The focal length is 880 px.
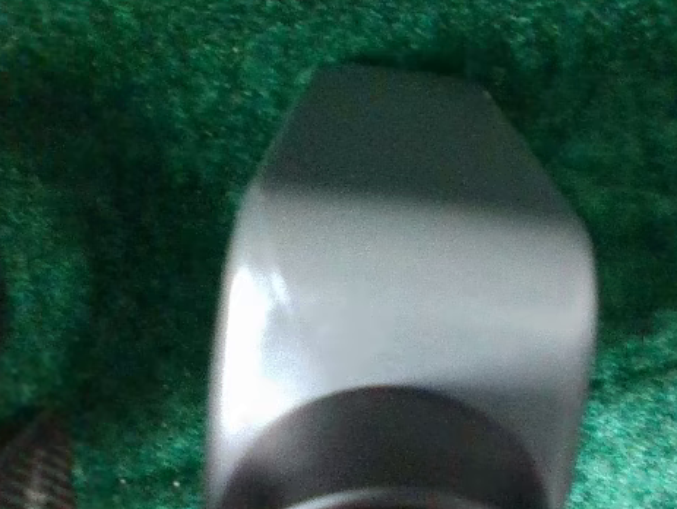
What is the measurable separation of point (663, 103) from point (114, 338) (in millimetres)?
124

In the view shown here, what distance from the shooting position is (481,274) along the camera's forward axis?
8.0 cm

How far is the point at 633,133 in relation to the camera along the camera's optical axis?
174 millimetres

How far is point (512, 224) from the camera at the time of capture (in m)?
0.083

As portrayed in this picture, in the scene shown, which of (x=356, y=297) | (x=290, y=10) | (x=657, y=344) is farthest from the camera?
(x=657, y=344)

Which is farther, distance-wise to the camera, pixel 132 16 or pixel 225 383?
pixel 132 16

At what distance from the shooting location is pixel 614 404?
19.5 cm

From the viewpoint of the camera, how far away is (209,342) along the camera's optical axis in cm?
19.3

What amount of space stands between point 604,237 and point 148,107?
9.6cm

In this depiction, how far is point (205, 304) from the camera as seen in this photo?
0.190m

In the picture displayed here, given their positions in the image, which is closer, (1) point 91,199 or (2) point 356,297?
(2) point 356,297

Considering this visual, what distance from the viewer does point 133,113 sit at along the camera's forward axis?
0.579 ft

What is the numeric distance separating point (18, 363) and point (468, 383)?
0.143 m

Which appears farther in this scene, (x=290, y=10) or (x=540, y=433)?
(x=290, y=10)

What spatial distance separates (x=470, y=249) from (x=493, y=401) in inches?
0.55

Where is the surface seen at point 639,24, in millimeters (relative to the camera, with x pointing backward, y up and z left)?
(-167, 44, -57)

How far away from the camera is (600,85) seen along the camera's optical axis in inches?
6.74

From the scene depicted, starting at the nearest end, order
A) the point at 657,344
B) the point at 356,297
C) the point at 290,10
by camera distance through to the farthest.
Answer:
the point at 356,297 → the point at 290,10 → the point at 657,344

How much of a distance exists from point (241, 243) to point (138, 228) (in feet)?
0.350

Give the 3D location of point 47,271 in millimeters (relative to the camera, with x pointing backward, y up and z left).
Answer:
(-189, -3, 61)

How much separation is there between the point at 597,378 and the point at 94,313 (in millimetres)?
110

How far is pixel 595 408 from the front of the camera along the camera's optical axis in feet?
0.641

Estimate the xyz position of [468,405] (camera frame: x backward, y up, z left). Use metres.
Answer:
(-0.079, -0.014, -0.012)
